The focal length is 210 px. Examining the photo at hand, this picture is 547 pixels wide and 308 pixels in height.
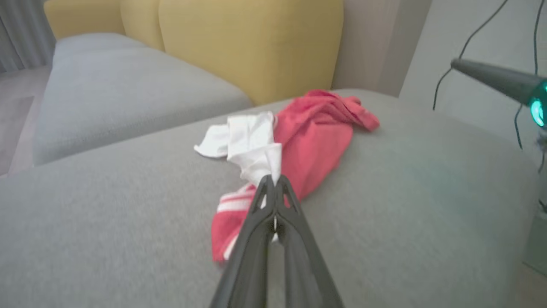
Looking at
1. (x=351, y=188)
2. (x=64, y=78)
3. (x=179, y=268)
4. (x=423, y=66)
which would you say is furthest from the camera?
(x=423, y=66)

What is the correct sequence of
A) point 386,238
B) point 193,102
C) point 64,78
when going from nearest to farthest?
point 386,238 → point 193,102 → point 64,78

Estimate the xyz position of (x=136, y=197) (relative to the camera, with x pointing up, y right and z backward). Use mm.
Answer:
(-38, -154, -230)

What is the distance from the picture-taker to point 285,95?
0.682m

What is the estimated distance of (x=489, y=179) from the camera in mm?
312

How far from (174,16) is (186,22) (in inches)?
5.95

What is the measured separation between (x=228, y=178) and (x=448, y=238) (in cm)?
25.8

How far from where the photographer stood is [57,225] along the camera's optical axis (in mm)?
197

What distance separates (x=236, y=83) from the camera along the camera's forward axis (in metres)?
0.786

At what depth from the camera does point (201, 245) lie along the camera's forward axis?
18.8 cm

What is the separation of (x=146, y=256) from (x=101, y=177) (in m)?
0.149

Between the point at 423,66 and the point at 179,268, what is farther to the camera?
the point at 423,66

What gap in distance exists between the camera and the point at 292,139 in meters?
0.244

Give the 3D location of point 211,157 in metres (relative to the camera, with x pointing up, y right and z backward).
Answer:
(0.008, -0.087, -0.293)

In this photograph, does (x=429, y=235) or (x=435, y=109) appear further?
(x=435, y=109)

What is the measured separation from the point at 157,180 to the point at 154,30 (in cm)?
155.1

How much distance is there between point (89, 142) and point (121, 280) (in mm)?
412

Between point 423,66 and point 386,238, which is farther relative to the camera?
point 423,66

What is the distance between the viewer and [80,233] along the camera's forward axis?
0.191 meters

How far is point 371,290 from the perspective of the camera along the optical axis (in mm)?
173

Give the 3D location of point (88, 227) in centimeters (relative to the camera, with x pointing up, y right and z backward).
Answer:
(-6.3, -18.1, -19.6)

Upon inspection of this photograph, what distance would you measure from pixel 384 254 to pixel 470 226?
0.440 feet

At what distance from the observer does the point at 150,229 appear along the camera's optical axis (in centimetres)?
19.8
